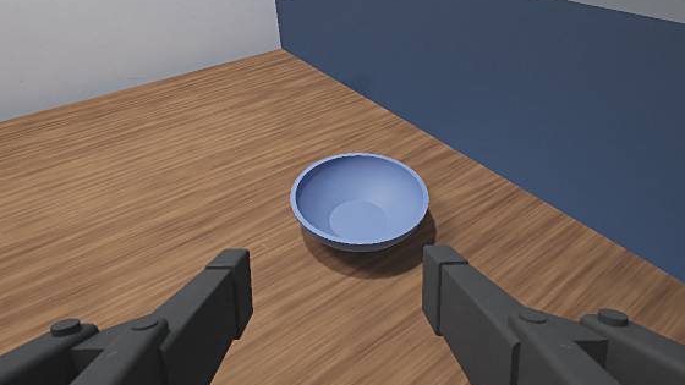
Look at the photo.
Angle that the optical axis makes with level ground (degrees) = 41
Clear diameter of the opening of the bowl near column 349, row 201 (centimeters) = 11.8
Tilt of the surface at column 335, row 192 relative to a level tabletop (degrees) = 36
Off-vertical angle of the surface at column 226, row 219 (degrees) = 90
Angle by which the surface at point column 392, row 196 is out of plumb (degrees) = 51
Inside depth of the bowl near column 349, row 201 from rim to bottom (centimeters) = 3.6
